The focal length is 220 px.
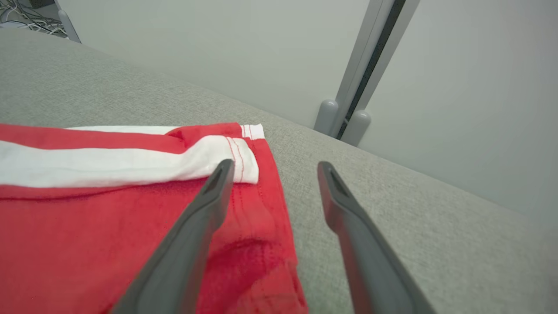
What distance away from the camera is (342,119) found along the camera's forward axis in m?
0.453

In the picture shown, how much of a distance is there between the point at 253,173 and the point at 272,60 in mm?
344

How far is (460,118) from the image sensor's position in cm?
35.2

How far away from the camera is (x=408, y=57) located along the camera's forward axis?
13.03 inches

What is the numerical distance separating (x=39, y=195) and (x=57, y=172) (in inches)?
0.66

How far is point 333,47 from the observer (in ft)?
1.217

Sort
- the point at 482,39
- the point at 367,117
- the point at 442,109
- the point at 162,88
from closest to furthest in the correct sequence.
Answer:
the point at 162,88 → the point at 482,39 → the point at 442,109 → the point at 367,117

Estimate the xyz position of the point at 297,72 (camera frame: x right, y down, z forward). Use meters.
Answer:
(0.039, -0.165, 0.426)

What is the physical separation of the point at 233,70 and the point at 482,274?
1.660ft

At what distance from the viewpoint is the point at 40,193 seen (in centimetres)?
12.6

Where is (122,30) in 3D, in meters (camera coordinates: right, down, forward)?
(-0.420, -0.336, 0.559)

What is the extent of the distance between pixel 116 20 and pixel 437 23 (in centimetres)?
72.0

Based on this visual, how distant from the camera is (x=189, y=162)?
15.2cm

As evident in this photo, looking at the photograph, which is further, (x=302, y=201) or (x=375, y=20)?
(x=375, y=20)

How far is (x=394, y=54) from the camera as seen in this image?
33.8 centimetres

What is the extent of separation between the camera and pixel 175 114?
0.208 metres

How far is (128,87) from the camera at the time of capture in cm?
22.9

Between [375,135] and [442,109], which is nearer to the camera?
[442,109]

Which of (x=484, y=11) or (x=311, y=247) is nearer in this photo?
(x=311, y=247)

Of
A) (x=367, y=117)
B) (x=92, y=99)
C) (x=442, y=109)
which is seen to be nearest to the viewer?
(x=92, y=99)

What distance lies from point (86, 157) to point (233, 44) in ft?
1.258

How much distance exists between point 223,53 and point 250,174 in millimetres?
408

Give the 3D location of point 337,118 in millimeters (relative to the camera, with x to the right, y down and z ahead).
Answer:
(128, -76, 455)
